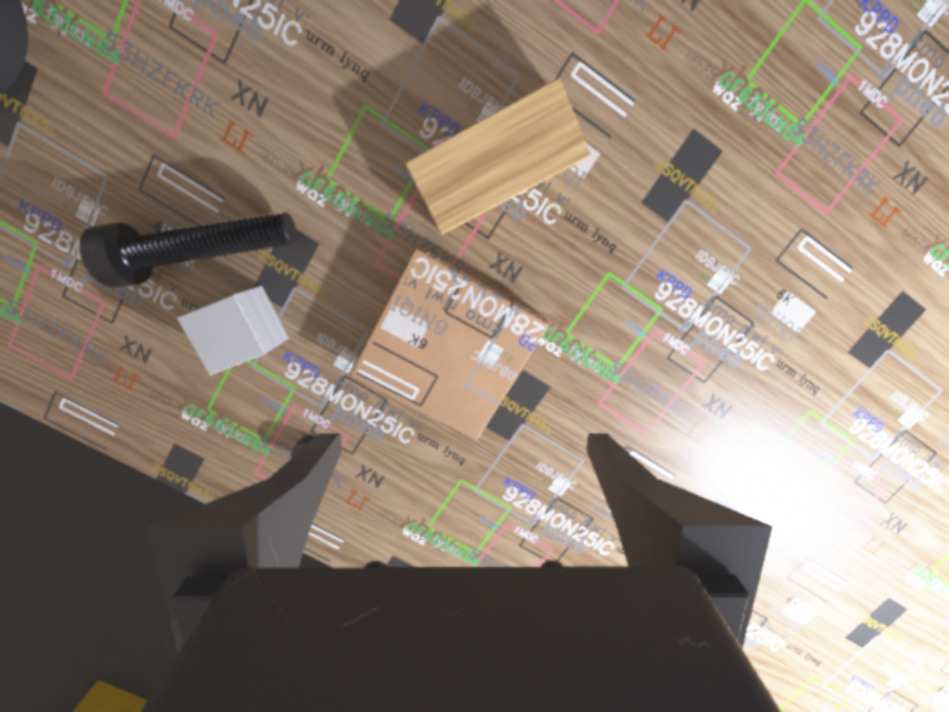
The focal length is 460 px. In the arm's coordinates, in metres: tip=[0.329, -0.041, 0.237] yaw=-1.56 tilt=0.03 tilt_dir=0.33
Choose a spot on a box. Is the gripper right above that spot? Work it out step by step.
Box: at (448, 344)
Going straight down, the gripper lands at: (467, 342)
Gap right in the picture ≈ -0.012 m
Gap up in the picture ≈ -0.002 m
Picture right, in the arm's axes = (cos(yaw), sin(yaw)) = (cos(-1.56), sin(-1.56)) = (0.011, -1.000)
Picture up, in the arm's axes = (-sin(yaw), cos(yaw)) = (1.000, 0.011)
Move = gap right · picture right + gap up · picture up = -0.012 · (0.011, -1.000) + (-0.002) · (1.000, 0.011) = (-0.002, 0.012) m
New position = tip + move = (0.329, -0.041) + (-0.002, 0.012) = (0.327, -0.029) m
Length of the move = √((-0.002)² + 0.012²) = 0.012 m
Lined up (within 0.02 m)? 0.012 < 0.02, so yes
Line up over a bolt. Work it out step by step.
Bolt: at (134, 254)
Going straight down, the gripper lands at: (467, 342)
Gap right in the picture ≈ -0.200 m
Gap up in the picture ≈ 0.054 m
Picture right, in the arm's axes = (cos(yaw), sin(yaw)) = (cos(-1.56), sin(-1.56)) = (0.011, -1.000)
Picture up, in the arm's axes = (-sin(yaw), cos(yaw)) = (1.000, 0.011)
Move = gap right · picture right + gap up · picture up = -0.200 · (0.011, -1.000) + 0.054 · (1.000, 0.011) = (0.052, 0.201) m
New position = tip + move = (0.329, -0.041) + (0.052, 0.201) = (0.381, 0.160) m
Length of the move = √(0.052² + 0.201²) = 0.208 m
Lined up to begin with (within 0.02 m)? 0.208 ≥ 0.02, so no
